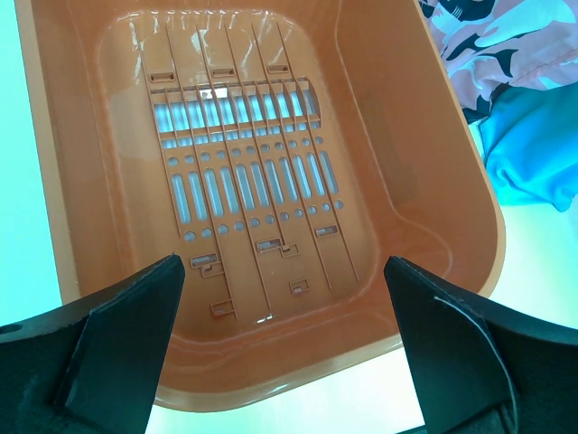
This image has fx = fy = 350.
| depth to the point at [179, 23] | 0.376 m |
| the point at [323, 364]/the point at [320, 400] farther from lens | the point at [320, 400] |
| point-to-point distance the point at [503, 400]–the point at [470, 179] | 0.221 m |
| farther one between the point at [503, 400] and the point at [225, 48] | the point at [225, 48] |
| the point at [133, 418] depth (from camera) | 0.103 m |
